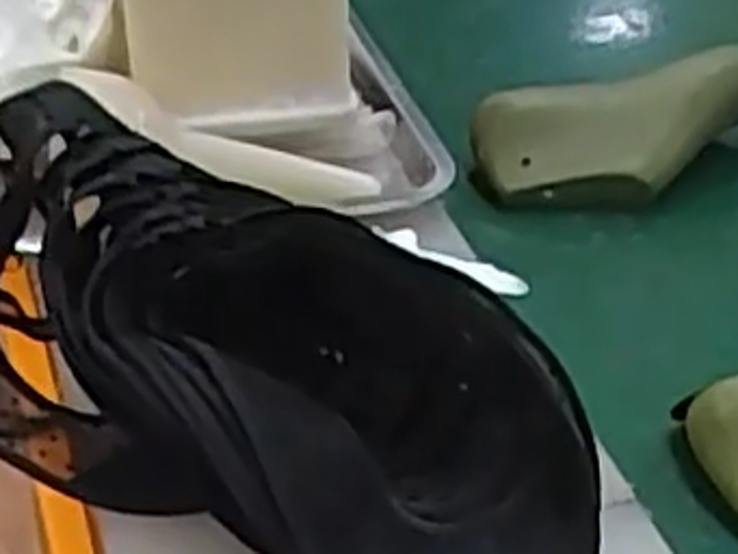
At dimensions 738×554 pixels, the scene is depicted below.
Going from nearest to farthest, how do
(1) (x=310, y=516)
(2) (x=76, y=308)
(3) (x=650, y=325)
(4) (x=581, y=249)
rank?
(1) (x=310, y=516), (2) (x=76, y=308), (3) (x=650, y=325), (4) (x=581, y=249)

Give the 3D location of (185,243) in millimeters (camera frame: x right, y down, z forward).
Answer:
(-87, -15, 662)

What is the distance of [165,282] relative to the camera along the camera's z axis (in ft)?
2.184

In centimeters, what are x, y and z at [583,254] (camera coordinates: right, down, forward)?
(14.4, -1.5, 90.7)

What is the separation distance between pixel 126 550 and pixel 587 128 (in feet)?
1.605

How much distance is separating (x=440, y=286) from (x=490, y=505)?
0.105 m

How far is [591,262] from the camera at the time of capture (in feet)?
2.911

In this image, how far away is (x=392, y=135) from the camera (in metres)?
0.942

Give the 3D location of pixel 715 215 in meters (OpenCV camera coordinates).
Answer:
(0.242, -0.043, 0.938)

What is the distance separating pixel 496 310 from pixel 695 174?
41.0 centimetres

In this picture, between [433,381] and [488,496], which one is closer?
[488,496]

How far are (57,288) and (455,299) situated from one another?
18.0 cm

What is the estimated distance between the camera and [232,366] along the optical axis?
62.6cm

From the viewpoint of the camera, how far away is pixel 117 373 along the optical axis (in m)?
0.604

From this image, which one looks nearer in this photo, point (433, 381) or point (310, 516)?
point (310, 516)

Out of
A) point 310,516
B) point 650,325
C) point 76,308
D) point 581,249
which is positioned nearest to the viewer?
point 310,516

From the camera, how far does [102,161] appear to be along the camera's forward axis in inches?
27.14

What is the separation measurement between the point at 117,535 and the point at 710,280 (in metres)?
0.431

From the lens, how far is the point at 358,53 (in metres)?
1.054

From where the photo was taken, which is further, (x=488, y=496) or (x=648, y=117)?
(x=648, y=117)

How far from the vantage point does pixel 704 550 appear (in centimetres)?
69.7

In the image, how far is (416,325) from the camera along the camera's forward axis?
2.125 ft

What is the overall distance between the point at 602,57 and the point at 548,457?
2.394 ft
